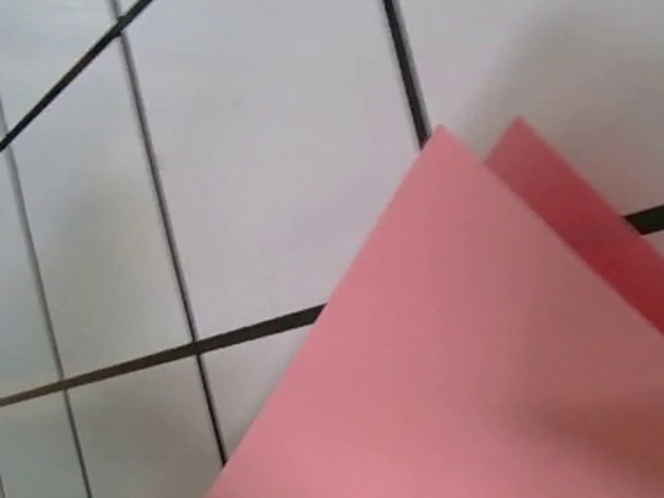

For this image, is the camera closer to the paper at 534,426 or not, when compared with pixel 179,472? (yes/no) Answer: Yes
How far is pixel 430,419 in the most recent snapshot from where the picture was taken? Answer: Approximately 14.3 cm
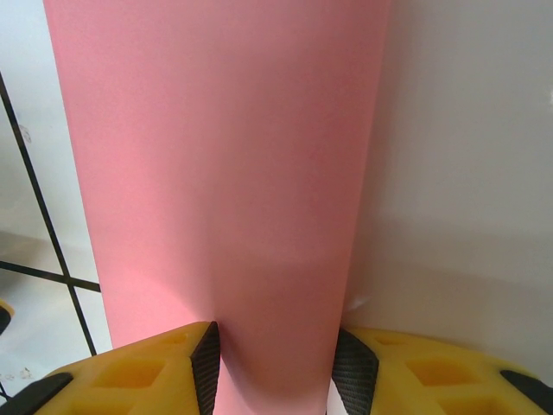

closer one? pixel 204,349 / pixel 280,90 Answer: Pixel 280,90
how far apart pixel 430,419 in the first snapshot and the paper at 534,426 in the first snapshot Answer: Approximately 2.5 cm
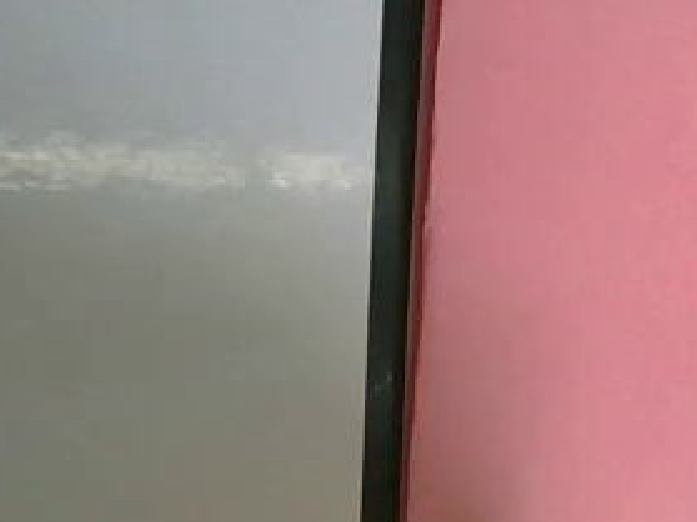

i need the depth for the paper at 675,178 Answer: Approximately 9.9 cm
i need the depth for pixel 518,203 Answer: Approximately 8.5 cm
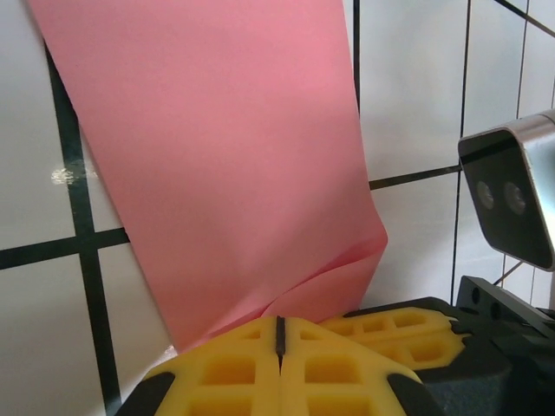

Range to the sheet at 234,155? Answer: Approximately 10.0 cm
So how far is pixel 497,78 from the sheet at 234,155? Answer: Approximately 21.3 cm
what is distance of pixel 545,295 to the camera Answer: Approximately 40.7 cm
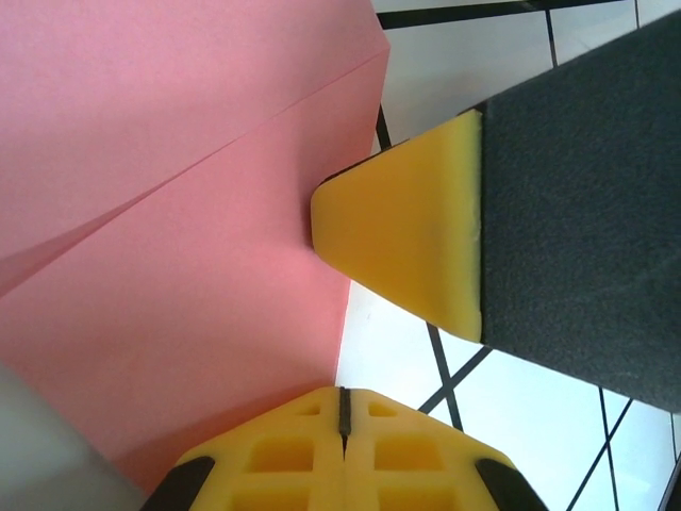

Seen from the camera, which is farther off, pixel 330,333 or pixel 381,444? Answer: Pixel 330,333
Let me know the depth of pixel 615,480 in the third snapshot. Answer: Approximately 9.9 cm
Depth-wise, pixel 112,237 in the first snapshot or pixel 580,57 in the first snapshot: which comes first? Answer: Pixel 580,57 in the first snapshot
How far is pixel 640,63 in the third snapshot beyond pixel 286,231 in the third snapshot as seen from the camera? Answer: Approximately 2.0 cm
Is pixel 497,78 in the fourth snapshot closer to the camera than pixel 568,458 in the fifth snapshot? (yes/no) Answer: No
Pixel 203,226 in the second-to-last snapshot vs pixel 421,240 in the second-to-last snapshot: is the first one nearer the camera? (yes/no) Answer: Yes
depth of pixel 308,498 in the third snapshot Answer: Approximately 7.7 cm
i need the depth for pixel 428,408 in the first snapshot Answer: Approximately 14.3 cm
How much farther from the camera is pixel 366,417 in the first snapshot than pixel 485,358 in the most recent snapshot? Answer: 2.2 cm
